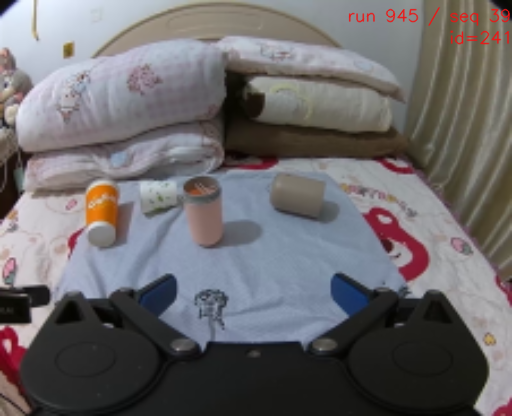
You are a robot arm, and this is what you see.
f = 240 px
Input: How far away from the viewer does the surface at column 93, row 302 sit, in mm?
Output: 79 mm.
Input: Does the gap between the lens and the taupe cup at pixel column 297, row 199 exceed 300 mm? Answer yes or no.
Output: Yes.
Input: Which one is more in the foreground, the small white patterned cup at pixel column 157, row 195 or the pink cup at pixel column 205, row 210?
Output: The pink cup.
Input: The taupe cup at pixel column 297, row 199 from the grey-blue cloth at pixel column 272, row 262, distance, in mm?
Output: 136 mm.
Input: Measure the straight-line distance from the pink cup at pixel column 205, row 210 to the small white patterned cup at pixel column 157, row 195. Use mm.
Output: 156 mm.
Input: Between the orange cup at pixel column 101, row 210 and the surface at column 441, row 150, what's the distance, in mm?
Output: 1326 mm.
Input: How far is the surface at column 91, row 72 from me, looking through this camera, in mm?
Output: 403 mm.
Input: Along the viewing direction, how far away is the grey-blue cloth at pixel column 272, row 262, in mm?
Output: 392 mm.
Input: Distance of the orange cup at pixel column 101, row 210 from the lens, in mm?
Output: 388 mm.
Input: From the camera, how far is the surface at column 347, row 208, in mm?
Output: 506 mm.
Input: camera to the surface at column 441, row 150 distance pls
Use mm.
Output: 843 mm.
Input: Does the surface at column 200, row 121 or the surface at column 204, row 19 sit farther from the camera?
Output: The surface at column 204, row 19.
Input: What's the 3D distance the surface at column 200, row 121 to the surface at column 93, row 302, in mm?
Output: 589 mm.
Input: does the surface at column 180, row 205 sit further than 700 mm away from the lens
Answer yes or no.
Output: No.
